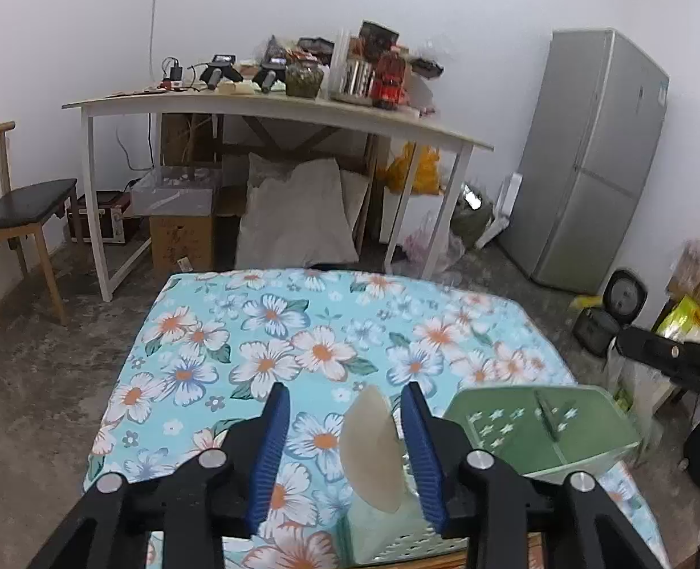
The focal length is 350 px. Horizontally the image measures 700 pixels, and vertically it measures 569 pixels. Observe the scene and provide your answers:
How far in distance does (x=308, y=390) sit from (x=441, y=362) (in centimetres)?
16.2

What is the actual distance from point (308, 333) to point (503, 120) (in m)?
2.195

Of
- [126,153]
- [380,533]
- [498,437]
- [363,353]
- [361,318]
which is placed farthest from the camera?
[126,153]

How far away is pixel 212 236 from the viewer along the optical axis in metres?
1.143

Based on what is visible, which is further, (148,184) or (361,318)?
(148,184)

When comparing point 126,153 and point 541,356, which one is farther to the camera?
point 126,153

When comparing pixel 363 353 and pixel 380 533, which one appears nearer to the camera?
pixel 380 533

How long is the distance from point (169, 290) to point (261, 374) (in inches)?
8.59

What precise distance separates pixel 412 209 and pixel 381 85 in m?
0.679

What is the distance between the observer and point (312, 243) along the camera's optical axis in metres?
1.460

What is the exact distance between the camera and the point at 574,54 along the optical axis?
1.401m

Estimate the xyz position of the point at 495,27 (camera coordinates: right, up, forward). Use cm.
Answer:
(91.2, 162.3, 161.5)

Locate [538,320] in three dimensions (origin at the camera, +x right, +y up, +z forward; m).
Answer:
(0.944, -0.167, 1.570)

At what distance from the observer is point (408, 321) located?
428 millimetres

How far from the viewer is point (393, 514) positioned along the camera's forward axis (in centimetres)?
14.5

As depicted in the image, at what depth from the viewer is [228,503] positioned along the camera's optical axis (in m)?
0.061

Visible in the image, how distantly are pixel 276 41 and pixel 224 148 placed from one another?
0.653 m

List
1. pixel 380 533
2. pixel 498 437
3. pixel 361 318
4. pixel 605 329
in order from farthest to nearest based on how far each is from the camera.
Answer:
1. pixel 605 329
2. pixel 361 318
3. pixel 498 437
4. pixel 380 533

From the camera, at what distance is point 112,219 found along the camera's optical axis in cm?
133.6

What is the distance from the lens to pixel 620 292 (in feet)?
4.612

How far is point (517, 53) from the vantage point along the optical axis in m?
1.696

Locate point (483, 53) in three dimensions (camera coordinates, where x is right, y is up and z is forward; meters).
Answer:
(0.830, 1.443, 1.717)

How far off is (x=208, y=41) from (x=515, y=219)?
2234 millimetres
